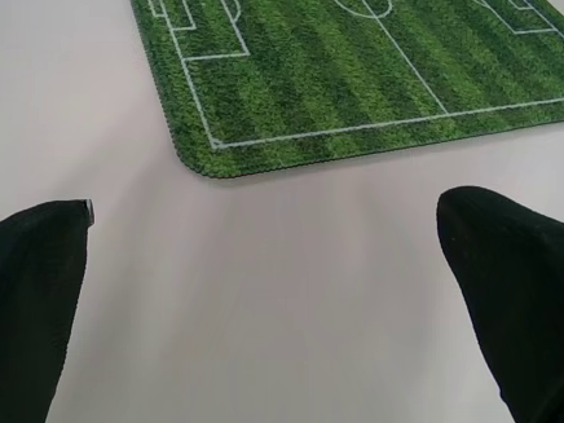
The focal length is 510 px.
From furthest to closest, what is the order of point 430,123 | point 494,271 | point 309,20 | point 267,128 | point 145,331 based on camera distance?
point 309,20, point 430,123, point 267,128, point 145,331, point 494,271

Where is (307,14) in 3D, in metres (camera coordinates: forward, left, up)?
(0.243, -0.012, 0.096)

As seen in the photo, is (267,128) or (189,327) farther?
(267,128)

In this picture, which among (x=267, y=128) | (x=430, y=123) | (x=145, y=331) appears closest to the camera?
(x=145, y=331)

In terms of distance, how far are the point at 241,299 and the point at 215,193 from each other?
3.9 centimetres

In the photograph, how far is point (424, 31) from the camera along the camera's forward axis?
255 mm

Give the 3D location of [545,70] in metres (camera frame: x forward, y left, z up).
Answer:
(0.255, -0.130, 0.070)

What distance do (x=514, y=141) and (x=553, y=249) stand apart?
0.162m

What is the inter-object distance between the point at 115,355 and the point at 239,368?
3.4cm

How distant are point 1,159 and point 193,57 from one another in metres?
0.087

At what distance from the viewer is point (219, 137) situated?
18.5 centimetres

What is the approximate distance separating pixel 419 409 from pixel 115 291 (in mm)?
92

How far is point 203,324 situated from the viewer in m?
0.147

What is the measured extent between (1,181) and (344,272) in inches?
4.52

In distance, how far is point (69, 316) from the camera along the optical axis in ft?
0.291

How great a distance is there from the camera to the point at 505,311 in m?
0.084

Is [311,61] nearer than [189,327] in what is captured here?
No

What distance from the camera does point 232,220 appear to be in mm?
169

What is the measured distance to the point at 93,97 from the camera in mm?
187

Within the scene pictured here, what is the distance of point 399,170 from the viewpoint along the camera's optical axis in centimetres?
19.7

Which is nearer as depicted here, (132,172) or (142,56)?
(132,172)

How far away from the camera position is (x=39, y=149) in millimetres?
169

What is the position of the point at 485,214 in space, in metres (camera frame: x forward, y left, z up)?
(0.088, -0.034, 0.000)
